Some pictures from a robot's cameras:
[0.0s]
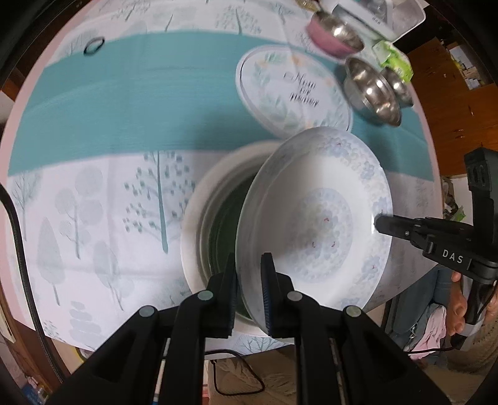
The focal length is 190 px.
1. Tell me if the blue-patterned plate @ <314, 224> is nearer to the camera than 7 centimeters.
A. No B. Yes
A.
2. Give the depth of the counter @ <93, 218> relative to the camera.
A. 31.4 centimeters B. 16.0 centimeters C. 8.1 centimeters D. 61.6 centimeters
B.
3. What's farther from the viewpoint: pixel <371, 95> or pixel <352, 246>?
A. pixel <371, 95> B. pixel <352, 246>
A.
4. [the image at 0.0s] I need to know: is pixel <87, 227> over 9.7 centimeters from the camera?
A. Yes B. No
A.
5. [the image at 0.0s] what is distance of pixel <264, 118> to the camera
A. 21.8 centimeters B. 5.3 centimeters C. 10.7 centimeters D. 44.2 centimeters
A.
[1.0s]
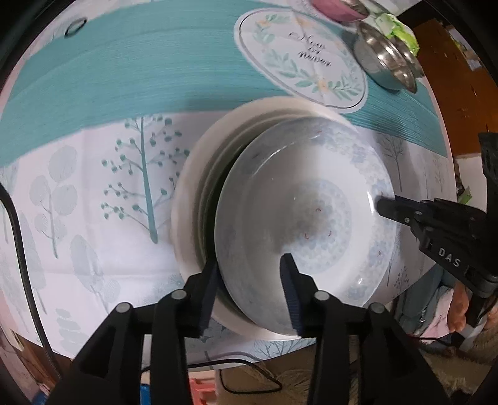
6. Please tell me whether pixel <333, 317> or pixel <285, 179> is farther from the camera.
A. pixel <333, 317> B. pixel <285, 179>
B.
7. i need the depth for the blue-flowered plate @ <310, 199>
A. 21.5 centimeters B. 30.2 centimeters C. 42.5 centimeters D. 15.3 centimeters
D.
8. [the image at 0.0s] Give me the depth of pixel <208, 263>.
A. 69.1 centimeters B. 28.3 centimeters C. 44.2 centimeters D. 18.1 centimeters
D.
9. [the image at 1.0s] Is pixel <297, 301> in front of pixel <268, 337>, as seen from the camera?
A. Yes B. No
A.
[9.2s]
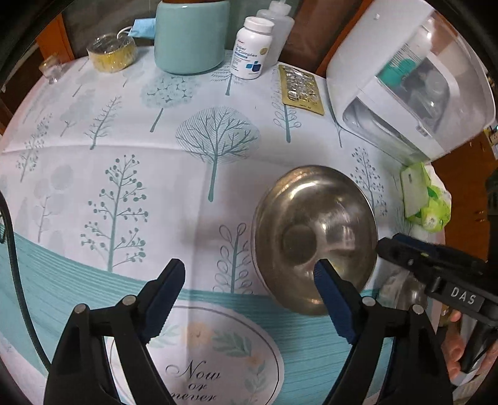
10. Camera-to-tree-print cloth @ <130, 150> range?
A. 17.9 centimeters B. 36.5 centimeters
A.
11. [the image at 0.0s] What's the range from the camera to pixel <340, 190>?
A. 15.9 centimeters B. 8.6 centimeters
A.
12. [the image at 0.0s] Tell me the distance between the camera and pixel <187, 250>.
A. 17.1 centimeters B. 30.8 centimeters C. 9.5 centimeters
A.
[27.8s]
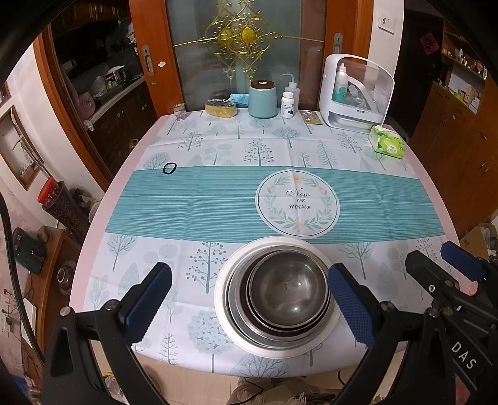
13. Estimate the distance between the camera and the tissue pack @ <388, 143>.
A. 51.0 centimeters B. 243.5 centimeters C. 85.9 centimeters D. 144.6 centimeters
A.
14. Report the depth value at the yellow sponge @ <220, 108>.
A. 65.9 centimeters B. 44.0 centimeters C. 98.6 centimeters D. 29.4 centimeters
A.
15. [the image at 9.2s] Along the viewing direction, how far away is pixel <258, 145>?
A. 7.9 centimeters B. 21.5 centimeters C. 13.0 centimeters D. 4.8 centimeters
B.
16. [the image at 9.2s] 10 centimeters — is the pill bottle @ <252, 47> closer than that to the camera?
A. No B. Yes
A.
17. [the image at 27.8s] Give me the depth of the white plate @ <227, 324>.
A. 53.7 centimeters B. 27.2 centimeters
B.
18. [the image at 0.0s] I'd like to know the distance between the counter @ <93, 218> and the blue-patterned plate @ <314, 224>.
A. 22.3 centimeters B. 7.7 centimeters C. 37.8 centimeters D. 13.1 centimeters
A.
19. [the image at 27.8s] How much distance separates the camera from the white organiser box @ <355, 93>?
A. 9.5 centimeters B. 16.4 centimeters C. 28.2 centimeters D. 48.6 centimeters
D.
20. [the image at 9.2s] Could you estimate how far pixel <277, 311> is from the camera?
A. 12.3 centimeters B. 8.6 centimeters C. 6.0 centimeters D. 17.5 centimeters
D.
